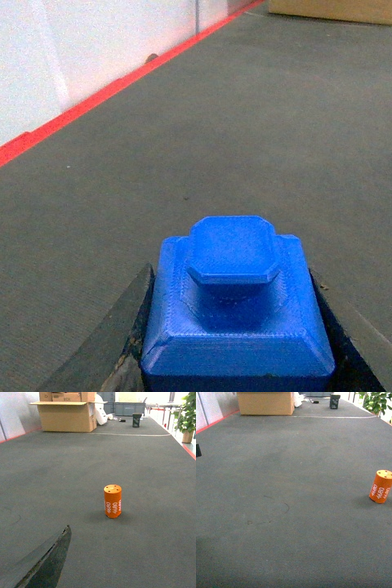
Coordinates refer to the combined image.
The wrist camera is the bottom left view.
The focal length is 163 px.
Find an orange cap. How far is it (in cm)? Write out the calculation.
Position in the image: (112, 500)
Opposite edges: (112, 484), (112, 518)
Size in the image = 518 − 484 = 34 px
Actual size ≈ 8.9 cm
Distance from the camera = focal length × actual size ÷ size in the image = 163 × 8.9 ÷ 34 = 42.7 cm
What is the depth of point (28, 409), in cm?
149.2
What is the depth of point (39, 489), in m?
0.557
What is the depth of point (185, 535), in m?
0.380
